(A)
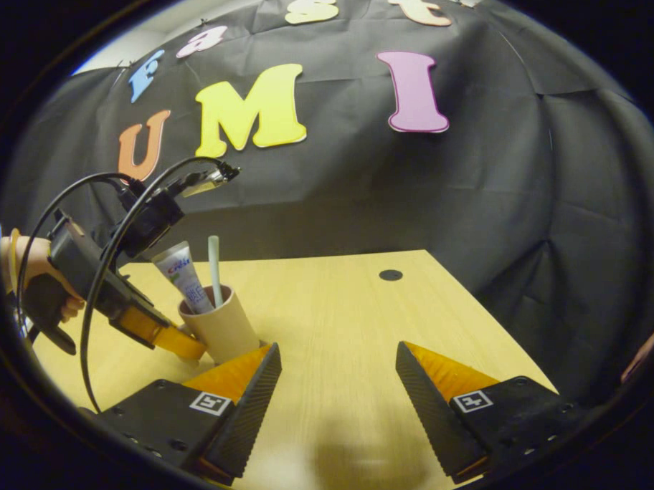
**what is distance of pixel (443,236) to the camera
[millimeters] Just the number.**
591

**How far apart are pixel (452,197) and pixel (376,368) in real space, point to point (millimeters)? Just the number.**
518

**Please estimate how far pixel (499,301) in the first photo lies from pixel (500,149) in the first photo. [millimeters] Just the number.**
558

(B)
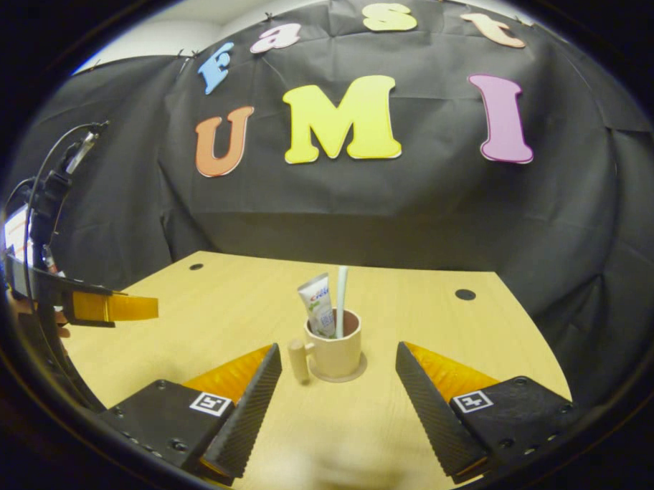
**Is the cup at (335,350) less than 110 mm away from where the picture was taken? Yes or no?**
No

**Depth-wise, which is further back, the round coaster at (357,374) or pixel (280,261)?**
pixel (280,261)

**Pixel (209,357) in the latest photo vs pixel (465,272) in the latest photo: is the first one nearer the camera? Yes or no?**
Yes

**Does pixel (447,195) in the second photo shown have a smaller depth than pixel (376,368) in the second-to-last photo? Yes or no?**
No

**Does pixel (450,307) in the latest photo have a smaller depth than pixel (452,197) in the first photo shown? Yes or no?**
Yes

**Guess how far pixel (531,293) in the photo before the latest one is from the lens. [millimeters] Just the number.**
533

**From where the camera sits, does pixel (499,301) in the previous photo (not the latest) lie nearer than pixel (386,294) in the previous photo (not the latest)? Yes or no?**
No

